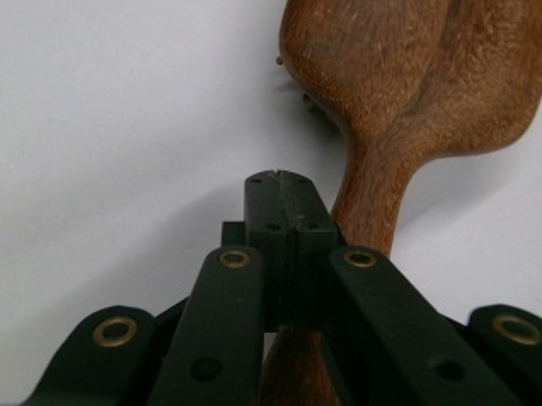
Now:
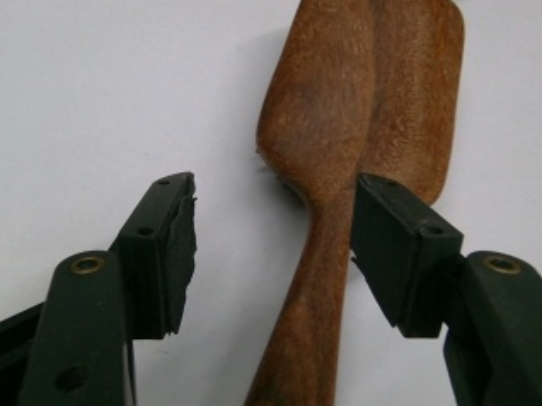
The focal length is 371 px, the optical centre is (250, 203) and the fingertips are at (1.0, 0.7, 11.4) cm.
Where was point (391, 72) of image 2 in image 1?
out of view
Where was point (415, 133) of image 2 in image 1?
[507, 39]
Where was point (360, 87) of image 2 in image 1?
out of view
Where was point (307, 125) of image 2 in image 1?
[355, 21]
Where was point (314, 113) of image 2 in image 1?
[366, 3]
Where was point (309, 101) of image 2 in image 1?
out of view
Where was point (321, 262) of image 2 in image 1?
[363, 216]
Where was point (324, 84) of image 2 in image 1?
out of view
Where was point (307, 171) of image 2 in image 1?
[351, 88]
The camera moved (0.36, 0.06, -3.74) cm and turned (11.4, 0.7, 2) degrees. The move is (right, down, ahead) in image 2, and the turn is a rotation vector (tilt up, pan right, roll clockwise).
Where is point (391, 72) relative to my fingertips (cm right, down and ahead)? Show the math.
Match in image 1: out of view, so can't triangulate
Depth ≈ 15.8 cm
Right of the camera = (x − centre x) × depth / focal length = (391 − 250) × 15.8 / 371 = 6.0 cm
Down from the camera = (y − centre y) × depth / focal length = (72 − 203) × 15.8 / 371 = -5.6 cm
From the fingertips = (right, down, depth) − fingertips = (6.0, -5.6, 15.8) − (1.0, 0.7, 11.4) = (5.0, -6.3, 4.4) cm
Between the fingers? no
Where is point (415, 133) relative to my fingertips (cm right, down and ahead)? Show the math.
Match in image 1: (507, 39)
Lens distortion: small
Corrected for the turn = (507, 39) rotated by (-11.4, -0.7, -2) degrees = (480, 114)
Shift in x = 480 − 415 = 65 px
Pixels from centre = 480 − 250 = 230 px
Depth = (focal length × move right − pixels from centre × move ahead) / shift = (371 × 0.36 − 230 × (-3.74)) / 65 = (133.56 − (-860.2)) / 65 = 993.76 / 65 = 15.3 cm
Right of the camera = (x − centre x) × depth / focal length = (415 − 250) × 15.3 / 371 = 6.8 cm
Down from the camera = (y − centre y) × depth / focal length = (133 − 203) × 15.3 / 371 = -2.9 cm
From the fingertips = (right, down, depth) − fingertips = (6.8, -2.9, 15.3) − (1.0, 0.7, 11.4) = (5.8, -3.6, 3.9) cm
Between the fingers? no
